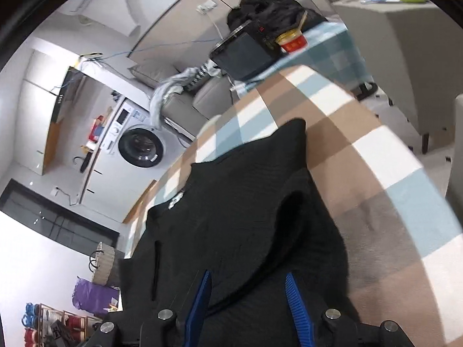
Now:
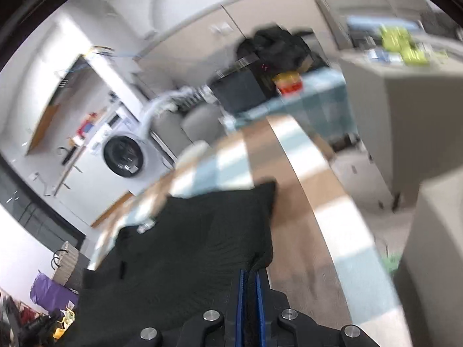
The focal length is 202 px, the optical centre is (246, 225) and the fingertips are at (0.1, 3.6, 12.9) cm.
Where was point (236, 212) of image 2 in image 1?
[268, 156]
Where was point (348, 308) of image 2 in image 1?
[411, 238]
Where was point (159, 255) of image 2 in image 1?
[193, 221]
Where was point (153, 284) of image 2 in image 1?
[191, 251]
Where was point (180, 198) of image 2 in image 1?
[204, 162]
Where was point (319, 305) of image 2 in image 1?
[379, 238]
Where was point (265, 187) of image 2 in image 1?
[293, 126]
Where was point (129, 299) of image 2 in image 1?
[168, 274]
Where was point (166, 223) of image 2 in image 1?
[194, 191]
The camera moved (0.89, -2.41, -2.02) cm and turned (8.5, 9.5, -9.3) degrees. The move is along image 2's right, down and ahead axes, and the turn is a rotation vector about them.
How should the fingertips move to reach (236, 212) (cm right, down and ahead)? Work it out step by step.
Match in image 1: (268, 156)
Lens distortion: too large to triangulate
Depth by eye: about 24.6 cm
Right of the camera = (x - centre x) * depth / focal length = (236 - 246) * 24.6 / 202 = -1.2 cm
Down from the camera = (y - centre y) * depth / focal length = (212 - 225) * 24.6 / 202 = -1.6 cm
From the fingertips = (right, down, depth) - fingertips = (-1.2, -1.6, 24.6) - (0.1, 3.6, 12.9) = (-1.3, -5.2, 11.7) cm
Between the fingers? no
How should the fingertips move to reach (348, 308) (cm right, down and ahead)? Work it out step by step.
Match in image 1: (411, 238)
Lens distortion: too large to triangulate
Depth by eye: about 13.8 cm
Right of the camera: about 8.2 cm
Down from the camera: about 6.7 cm
From the fingertips = (right, down, depth) - fingertips = (8.2, 6.7, 13.8) - (0.1, 3.6, 12.9) = (8.1, 3.1, 0.9) cm
Between the fingers? no
